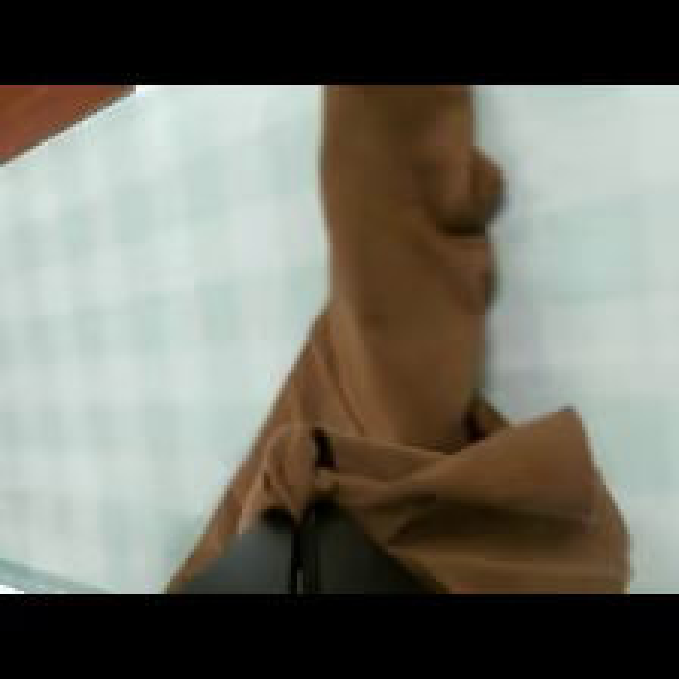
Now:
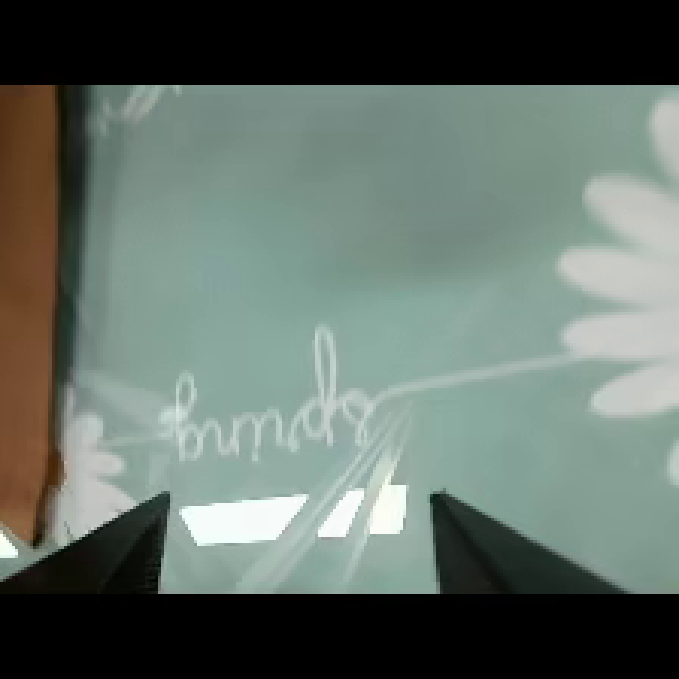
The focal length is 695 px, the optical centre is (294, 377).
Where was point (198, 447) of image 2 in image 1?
out of view
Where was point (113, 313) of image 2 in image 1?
out of view
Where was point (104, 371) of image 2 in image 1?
out of view
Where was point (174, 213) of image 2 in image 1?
out of view
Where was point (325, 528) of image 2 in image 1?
out of view
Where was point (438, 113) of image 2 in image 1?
out of view
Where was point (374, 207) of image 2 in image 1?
out of view
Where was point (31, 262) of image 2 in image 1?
out of view
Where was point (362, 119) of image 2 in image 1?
out of view
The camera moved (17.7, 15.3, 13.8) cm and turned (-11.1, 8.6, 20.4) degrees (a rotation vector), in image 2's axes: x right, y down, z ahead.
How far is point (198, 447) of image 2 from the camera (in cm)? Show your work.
Match in image 1: out of view, so can't triangulate
Depth by eye ≈ 28.6 cm
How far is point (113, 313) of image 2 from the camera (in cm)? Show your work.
Match in image 1: out of view, so can't triangulate
Depth by eye ≈ 27.2 cm
